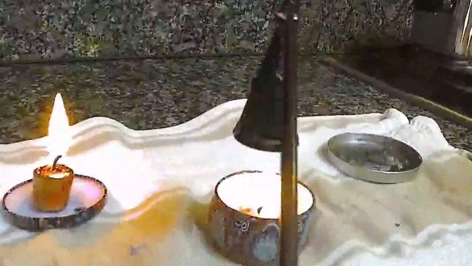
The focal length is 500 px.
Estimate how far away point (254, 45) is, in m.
0.764
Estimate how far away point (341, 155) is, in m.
0.427
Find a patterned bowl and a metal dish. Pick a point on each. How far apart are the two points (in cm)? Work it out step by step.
Patterned bowl: pixel (252, 249), depth ≈ 26.7 cm
Metal dish: pixel (367, 157), depth ≈ 43.1 cm
Offset across the image ≈ 10.0 cm
Depth offset = 43.1 - 26.7 = 16.4 cm
Straight-line distance = sqrt(offset across the image^2 + depth offset^2) = sqrt(10.0^2 + 16.4^2) = 19.2 cm
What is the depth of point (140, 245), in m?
0.273
